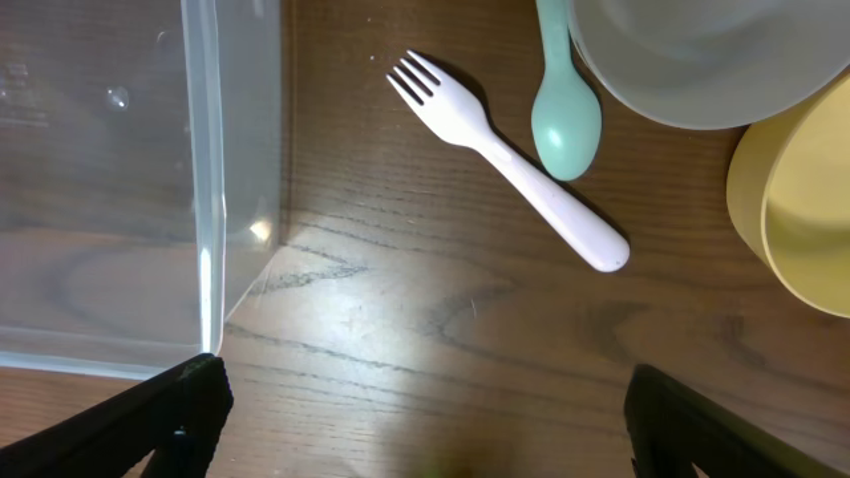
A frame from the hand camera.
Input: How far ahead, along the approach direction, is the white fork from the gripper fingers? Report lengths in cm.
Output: 14.6 cm
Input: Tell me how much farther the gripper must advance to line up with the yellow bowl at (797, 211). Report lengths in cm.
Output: 13.7 cm
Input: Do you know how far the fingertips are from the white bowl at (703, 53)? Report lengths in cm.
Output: 21.2 cm
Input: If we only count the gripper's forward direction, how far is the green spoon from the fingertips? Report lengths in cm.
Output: 14.5 cm
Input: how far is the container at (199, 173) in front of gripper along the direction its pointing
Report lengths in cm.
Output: 15.5 cm
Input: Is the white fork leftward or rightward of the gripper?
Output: right
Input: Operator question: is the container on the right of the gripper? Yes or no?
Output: no
